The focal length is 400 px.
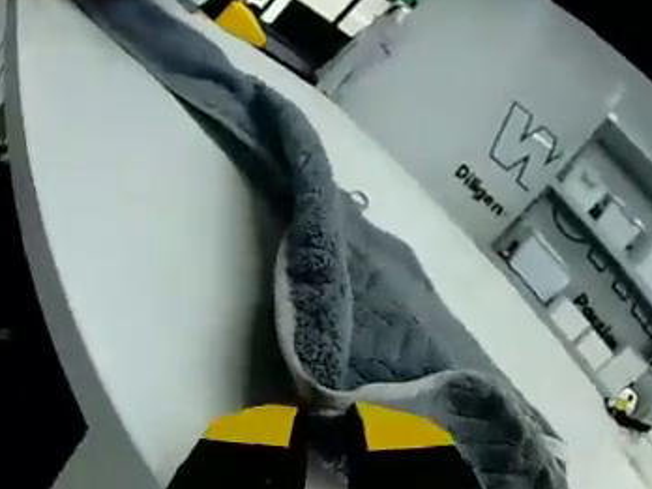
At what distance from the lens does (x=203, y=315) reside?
144 millimetres

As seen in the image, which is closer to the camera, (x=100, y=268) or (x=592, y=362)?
(x=100, y=268)

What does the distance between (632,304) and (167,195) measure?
3.01 m

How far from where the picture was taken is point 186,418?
10.4cm

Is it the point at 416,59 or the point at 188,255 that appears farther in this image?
the point at 416,59

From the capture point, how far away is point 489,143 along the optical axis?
2674 mm

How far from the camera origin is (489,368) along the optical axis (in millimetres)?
317

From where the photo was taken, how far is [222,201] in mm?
221

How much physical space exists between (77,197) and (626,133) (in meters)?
2.51

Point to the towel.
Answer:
(343,291)

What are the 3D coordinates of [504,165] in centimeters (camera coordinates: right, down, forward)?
(130.1, -55.8, 263.1)

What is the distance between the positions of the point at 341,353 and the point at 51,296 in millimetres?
108

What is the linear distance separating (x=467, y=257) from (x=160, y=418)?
0.76 meters

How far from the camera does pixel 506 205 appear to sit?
8.624 ft

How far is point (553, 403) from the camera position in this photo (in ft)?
1.36

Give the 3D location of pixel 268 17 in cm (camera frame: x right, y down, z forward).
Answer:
(-68.3, -272.1, 417.4)

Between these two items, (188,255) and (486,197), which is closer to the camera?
(188,255)

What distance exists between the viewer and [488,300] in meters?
0.59
